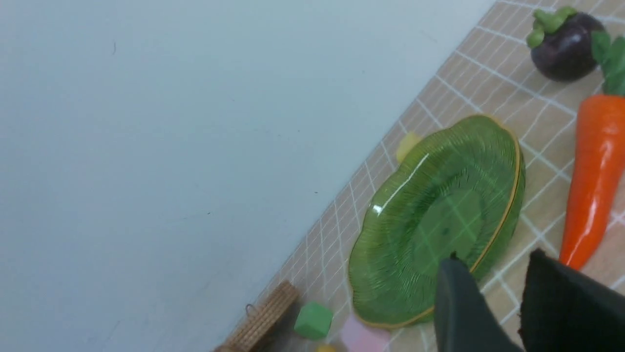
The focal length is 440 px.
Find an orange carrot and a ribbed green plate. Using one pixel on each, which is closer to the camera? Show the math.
Orange carrot: pixel (593, 161), depth ≈ 31.7 cm
Ribbed green plate: pixel (439, 196), depth ≈ 52.5 cm
Comparison: 31.7 < 52.5
Closer to the camera: orange carrot
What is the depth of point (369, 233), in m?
0.562
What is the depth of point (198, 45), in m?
0.707
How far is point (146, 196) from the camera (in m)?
0.830
